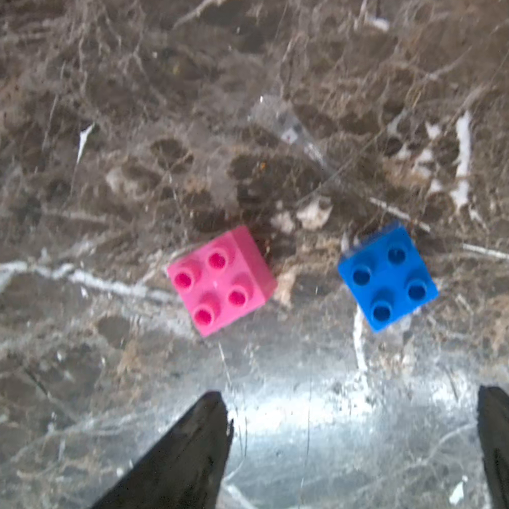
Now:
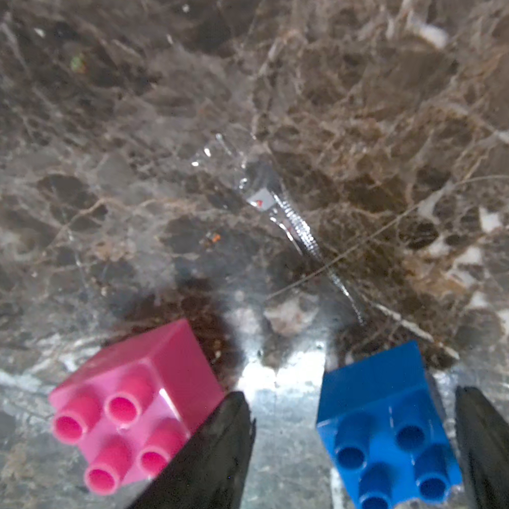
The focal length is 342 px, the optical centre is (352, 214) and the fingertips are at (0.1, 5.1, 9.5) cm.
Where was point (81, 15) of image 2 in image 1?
[179, 41]
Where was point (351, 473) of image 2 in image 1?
[362, 287]
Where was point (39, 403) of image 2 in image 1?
[146, 305]
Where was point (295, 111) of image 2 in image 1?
[305, 79]
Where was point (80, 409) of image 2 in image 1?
[190, 266]
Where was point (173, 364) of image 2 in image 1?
[243, 242]
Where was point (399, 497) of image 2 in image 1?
[398, 308]
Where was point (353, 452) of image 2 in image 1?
[363, 273]
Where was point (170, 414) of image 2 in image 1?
[244, 270]
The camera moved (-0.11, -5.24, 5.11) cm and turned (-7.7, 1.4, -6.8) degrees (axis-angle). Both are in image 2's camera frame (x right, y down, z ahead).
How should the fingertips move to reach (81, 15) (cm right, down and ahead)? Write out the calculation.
Match in image 1: (179, 41)
Lens distortion: small
With the camera's turn undone = (179, 41) rotated by (7.7, -1.4, 6.8) degrees = (179, -47)
Disparity in x = 179 − 81 = 98 px
Pixels from centre = 179 − 352 = -173 px
Depth = (focal length × move right − pixels from centre × move ahead) / disparity = (342 × (-0.11) − (-173) × 5.11) / 98 = (-37.62 − (-884.03)) / 98 = 846.41 / 98 = 8.6 cm
Right of the camera ≈ -6.9 cm
Down from the camera ≈ -4.7 cm
From the fingertips = (right, down, depth) − fingertips = (-6.9, -4.7, 8.6) − (0.1, 5.1, 9.5) = (-7.0, -9.8, -0.9) cm
Between the fingers? no
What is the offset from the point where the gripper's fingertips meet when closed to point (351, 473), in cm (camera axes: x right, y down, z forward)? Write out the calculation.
Match in image 1: (362, 287)
Lens distortion: small
With the camera's turn undone = (362, 287) rotated by (7.7, -1.4, 6.8) degrees = (348, 240)
Disparity in y = 240 − 473 = -233 px
Pixels from centre = 240 − 214 = 26 px
Depth = (focal length × move down − pixels from centre × move ahead) / disparity = (342 × (-5.24) − 26 × 5.11) / (-233) = (-1792.08 − 132.86) / (-233) = -1924.94 / (-233) = 8.3 cm
Right of the camera ≈ 0.0 cm
Down from the camera ≈ 5.8 cm
From the fingertips = (right, down, depth) − fingertips = (0.0, 5.8, 8.3) − (0.1, 5.1, 9.5) = (-0.1, 0.7, -1.2) cm
Between the fingers? yes
